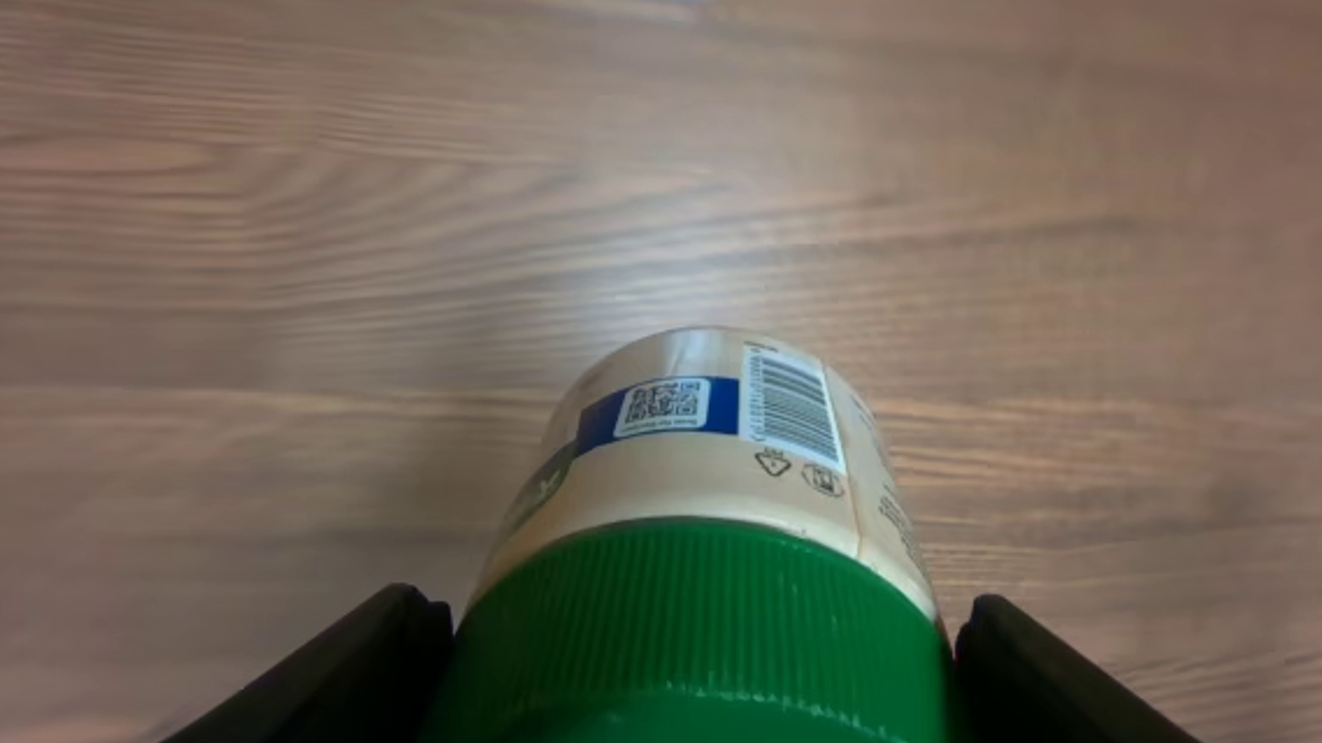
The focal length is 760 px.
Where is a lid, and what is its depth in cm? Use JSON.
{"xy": [693, 651], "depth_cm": 6.9}
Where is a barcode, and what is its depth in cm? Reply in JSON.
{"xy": [791, 421], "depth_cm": 10.5}
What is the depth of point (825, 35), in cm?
44.1
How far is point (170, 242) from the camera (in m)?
0.38
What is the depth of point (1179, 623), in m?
0.48
